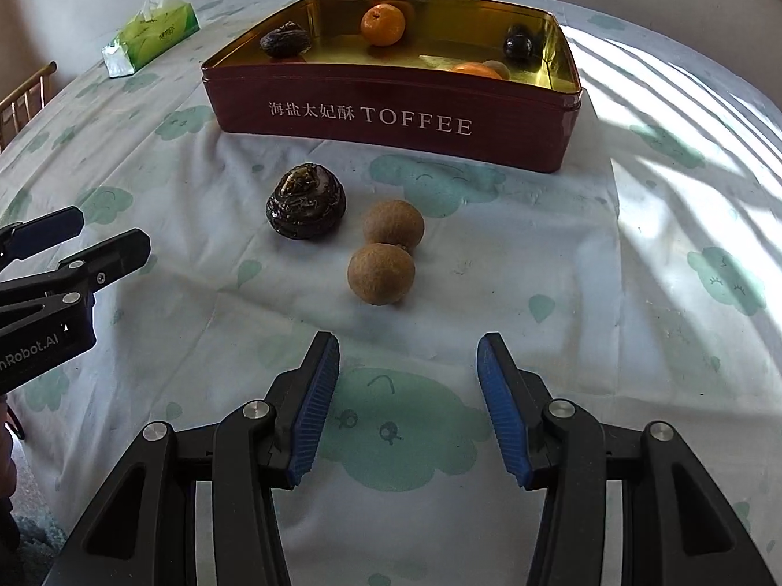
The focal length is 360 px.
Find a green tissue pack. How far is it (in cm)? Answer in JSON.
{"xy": [166, 21], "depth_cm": 34.0}
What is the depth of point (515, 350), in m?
0.13
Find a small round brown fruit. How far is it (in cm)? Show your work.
Location: (381, 271)
Edges: (347, 274), (414, 274)
Size in the image = 414 - 347 = 67 px
Actual size: about 2.5 cm
Distance from the camera = focal length * actual size / size in the image = 360 * 2.5 / 67 = 13.4 cm
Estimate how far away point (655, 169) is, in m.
0.19
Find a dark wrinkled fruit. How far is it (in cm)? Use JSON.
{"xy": [304, 205], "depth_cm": 14.8}
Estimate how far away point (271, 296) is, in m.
0.14
